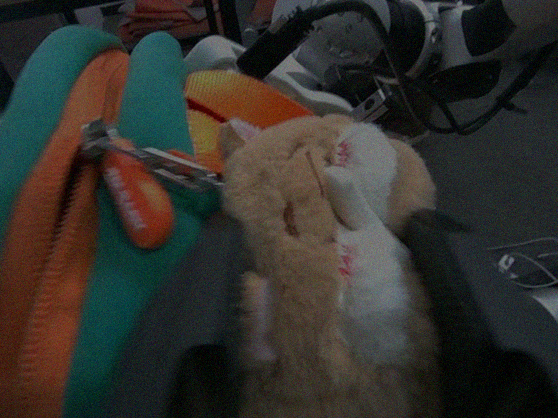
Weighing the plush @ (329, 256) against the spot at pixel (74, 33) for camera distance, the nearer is the plush @ (329, 256).
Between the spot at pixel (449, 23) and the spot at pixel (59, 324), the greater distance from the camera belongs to the spot at pixel (449, 23).
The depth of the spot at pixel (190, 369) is 0.063 m.
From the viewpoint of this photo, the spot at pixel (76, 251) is 0.092 m away.
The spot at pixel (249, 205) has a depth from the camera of 0.090 m.
